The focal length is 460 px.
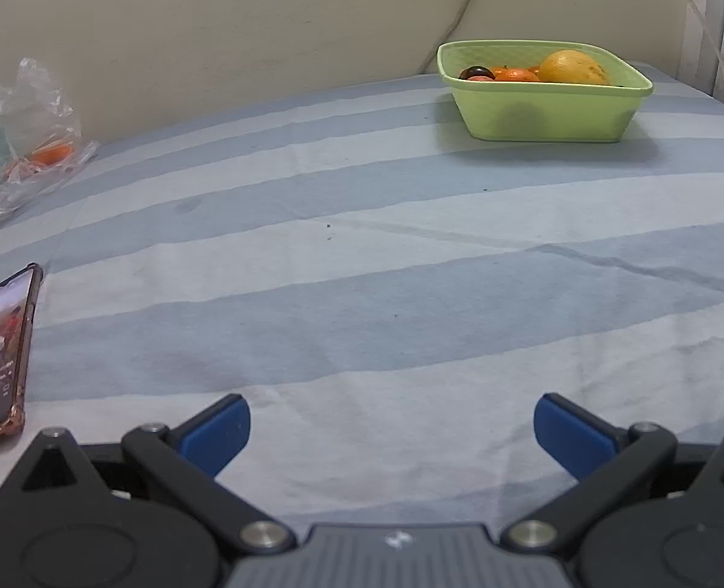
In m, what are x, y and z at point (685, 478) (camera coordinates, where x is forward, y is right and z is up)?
(0.071, 0.067, -0.039)

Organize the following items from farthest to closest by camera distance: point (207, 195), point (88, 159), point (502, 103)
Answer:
point (88, 159), point (207, 195), point (502, 103)

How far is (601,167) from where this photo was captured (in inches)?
11.30

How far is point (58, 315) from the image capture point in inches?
10.16

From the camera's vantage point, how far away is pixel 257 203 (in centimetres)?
31.0

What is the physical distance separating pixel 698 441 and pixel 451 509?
10.9cm

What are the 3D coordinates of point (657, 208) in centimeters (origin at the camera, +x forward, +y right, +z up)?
(24.5, 19.0, 5.6)

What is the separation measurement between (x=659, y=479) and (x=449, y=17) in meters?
0.55

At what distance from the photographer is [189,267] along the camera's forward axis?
26.9cm

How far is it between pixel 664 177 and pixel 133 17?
57.5cm

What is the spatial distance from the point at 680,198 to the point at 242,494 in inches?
12.39

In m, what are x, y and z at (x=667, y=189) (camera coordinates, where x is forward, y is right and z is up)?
(0.258, 0.212, 0.073)

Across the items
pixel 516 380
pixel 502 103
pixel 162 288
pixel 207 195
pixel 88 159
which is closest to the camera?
pixel 516 380

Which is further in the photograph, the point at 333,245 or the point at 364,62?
the point at 364,62

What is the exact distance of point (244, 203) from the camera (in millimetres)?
315

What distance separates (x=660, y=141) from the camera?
1.019 ft

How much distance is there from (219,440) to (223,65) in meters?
0.51

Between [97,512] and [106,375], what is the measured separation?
183mm

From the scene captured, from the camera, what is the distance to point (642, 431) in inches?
3.25

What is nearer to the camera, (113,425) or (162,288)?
(113,425)

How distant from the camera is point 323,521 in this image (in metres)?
0.15

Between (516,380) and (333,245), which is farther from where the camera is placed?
(333,245)

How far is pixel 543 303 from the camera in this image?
0.21 metres
